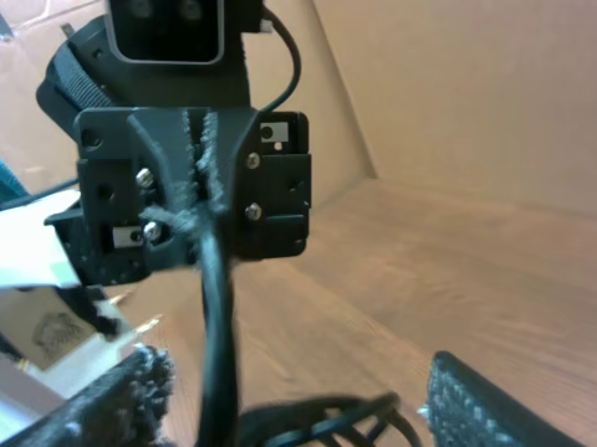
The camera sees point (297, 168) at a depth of 189 millimetres.
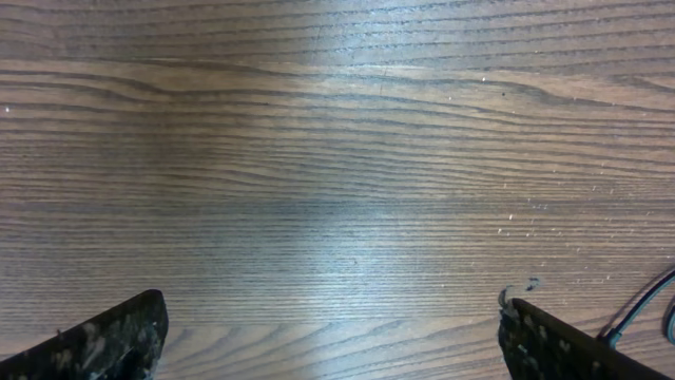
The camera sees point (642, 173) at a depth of 207 millimetres.
